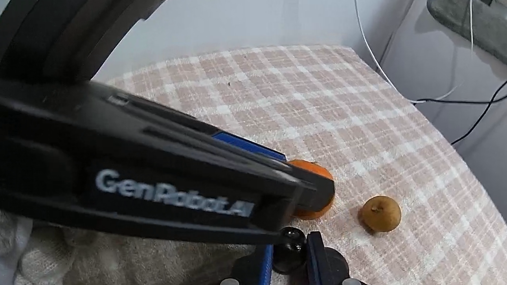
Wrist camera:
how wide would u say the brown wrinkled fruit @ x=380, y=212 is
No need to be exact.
My estimate is 3 cm.
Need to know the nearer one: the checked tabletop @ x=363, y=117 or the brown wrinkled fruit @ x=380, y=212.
The closer one is the brown wrinkled fruit.
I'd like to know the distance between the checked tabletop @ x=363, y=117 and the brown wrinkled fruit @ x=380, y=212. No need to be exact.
Close to 12 cm.
